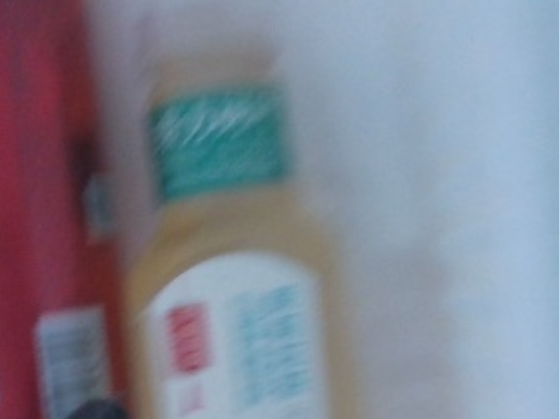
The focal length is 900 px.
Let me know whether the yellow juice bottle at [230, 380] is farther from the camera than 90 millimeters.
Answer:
Yes.
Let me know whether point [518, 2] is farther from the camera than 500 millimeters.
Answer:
No.
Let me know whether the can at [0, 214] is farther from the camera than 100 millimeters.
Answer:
Yes.
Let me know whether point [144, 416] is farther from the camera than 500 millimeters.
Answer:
No.
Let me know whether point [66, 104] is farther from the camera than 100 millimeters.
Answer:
Yes.
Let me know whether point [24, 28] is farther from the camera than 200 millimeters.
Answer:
Yes.
